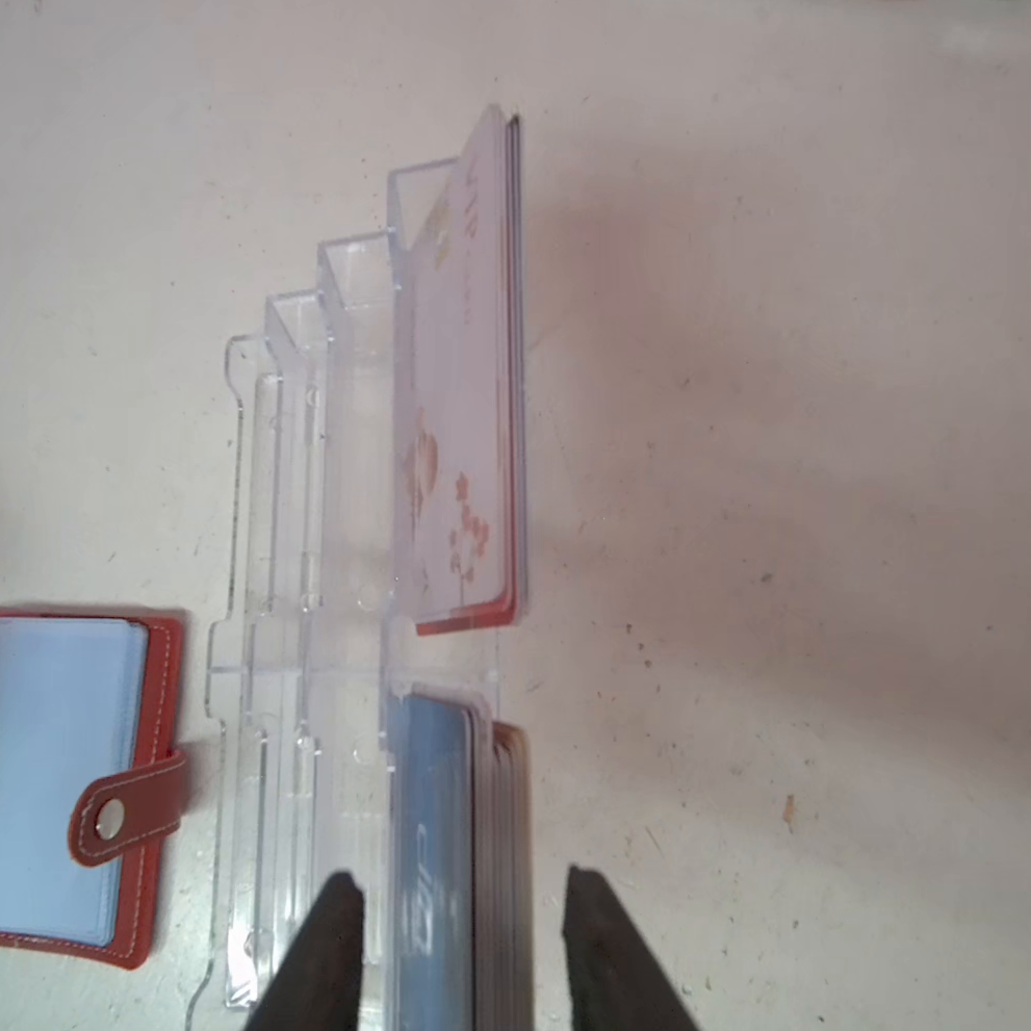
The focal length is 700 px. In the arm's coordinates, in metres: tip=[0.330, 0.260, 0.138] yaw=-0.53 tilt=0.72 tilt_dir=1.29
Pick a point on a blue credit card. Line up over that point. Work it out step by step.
Blue credit card: at (428, 973)
Where the gripper would land: (457, 896)
Error right in the image: about -0.005 m
Error up in the image: about -0.011 m
Image right, in the arm's axes = (cos(yaw), sin(yaw)) = (cos(-0.53), sin(-0.53)) = (0.863, -0.506)
Image up, in the arm's axes = (-sin(yaw), cos(yaw)) = (0.506, 0.863)
Move = error right * image right + error up * image up = -0.005 * (0.863, -0.506) + (-0.011) * (0.506, 0.863) = (-0.010, -0.007) m
Target = tip + move = (0.330, 0.260) + (-0.010, -0.007) = (0.320, 0.253) m
Length of the move = sqrt((-0.010)^2 + (-0.007)^2) = 0.012 m
Lined up before the move (within 0.02 m)? 0.012 < 0.02, so yes
